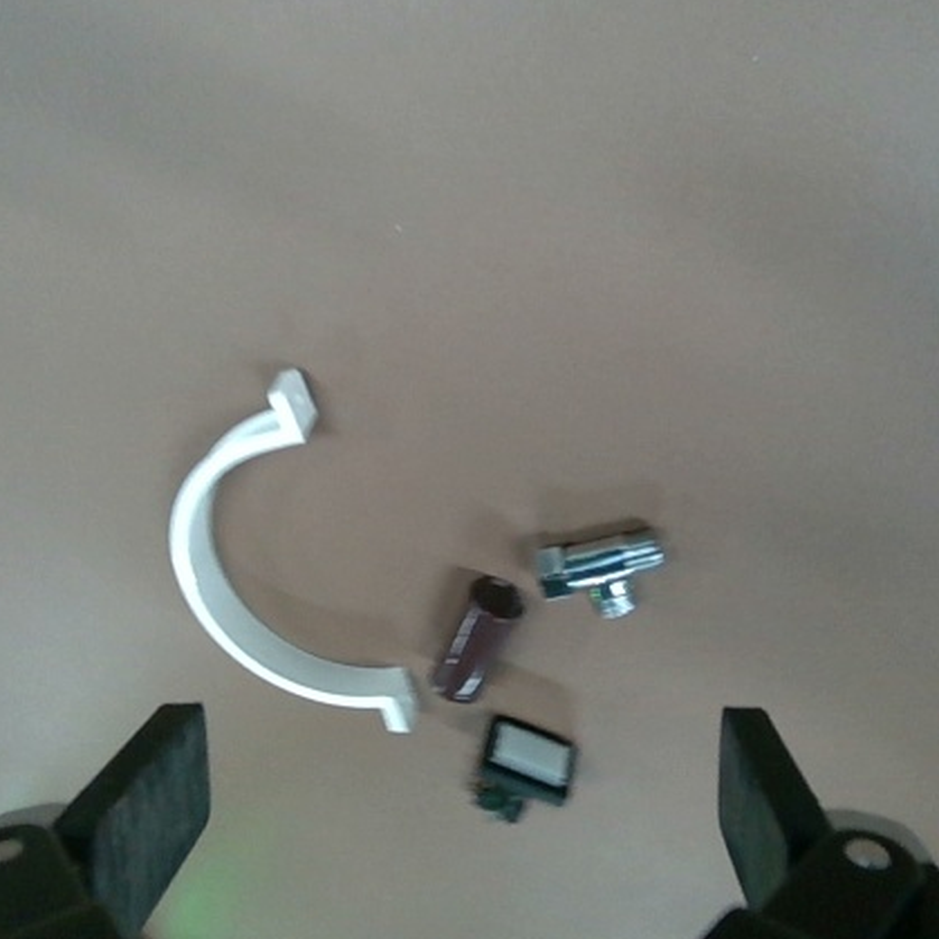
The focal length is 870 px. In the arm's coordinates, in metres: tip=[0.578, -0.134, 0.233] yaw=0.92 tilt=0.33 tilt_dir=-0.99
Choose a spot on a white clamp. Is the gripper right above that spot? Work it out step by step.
White clamp: pixel (231, 599)
Where the gripper would land: (553, 357)
Gap right in the picture ≈ -0.170 m
Gap up in the picture ≈ -0.137 m
Picture right, in the arm's axes = (cos(yaw), sin(yaw)) = (cos(0.92), sin(0.92)) = (0.606, 0.796)
Picture up, in the arm's axes = (-sin(yaw), cos(yaw)) = (-0.796, 0.606)
Move = gap right · picture right + gap up · picture up = -0.170 · (0.606, 0.796) + (-0.137) · (-0.796, 0.606) = (0.006, -0.218) m
Target = tip + move = (0.578, -0.134) + (0.006, -0.218) = (0.584, -0.352) m
Distance to move = √(0.006² + (-0.218)²) = 0.218 m
Lined up (within 0.02 m)? 0.218 ≥ 0.02, so no
